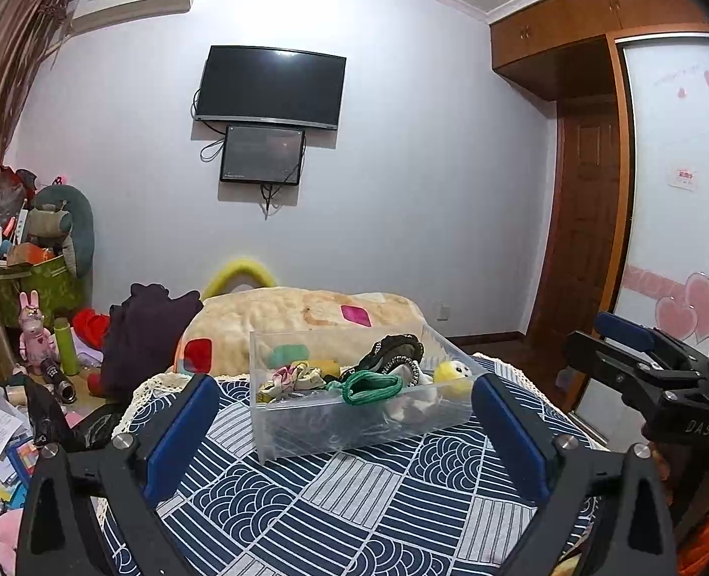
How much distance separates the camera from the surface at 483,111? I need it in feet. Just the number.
5.5

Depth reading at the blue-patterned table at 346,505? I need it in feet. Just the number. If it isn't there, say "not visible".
0.7

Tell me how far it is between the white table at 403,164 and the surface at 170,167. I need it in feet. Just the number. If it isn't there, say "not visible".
not visible

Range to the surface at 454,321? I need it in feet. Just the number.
6.8

